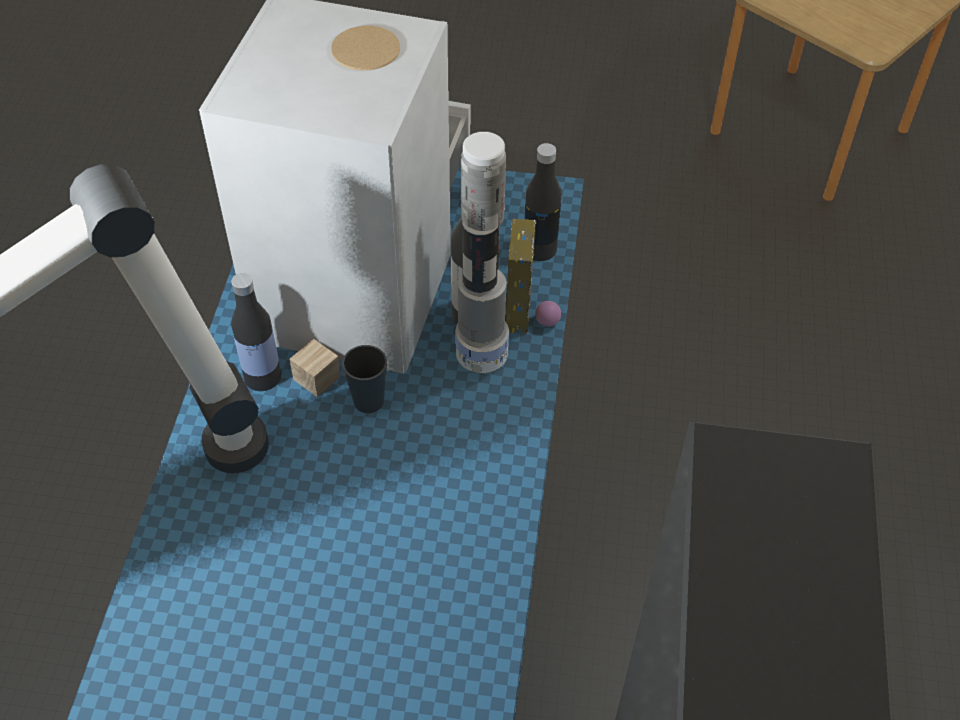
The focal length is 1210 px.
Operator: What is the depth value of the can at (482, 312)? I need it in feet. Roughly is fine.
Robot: 6ft
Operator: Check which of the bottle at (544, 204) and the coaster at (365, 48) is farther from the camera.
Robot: the bottle
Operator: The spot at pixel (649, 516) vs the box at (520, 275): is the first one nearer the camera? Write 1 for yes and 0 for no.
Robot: 0
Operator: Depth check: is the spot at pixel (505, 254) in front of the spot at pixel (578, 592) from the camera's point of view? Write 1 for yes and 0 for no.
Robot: 1
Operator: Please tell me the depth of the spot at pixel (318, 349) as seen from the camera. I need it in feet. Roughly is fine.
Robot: 6ft
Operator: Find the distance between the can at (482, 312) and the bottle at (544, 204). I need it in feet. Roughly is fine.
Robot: 1ft
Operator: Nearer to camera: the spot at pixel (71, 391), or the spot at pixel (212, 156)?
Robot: the spot at pixel (212, 156)
